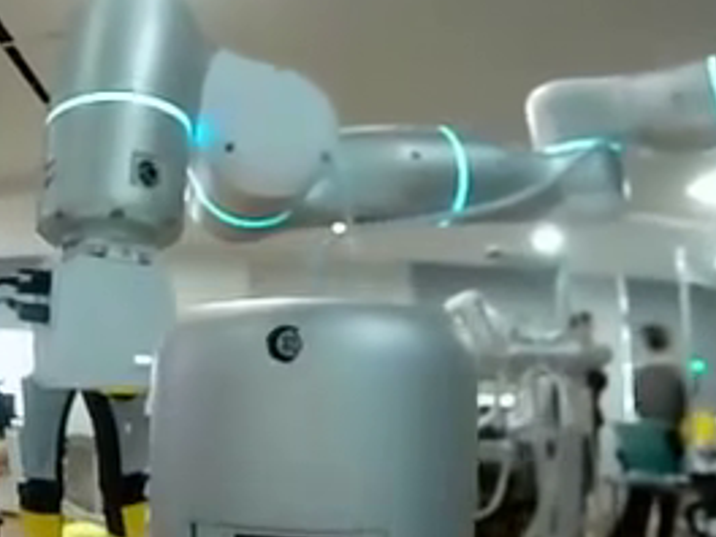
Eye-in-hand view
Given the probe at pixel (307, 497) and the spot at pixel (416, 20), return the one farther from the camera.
The spot at pixel (416, 20)
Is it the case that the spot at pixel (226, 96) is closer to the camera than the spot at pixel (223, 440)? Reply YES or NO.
NO
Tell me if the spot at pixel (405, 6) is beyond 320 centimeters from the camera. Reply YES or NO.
NO
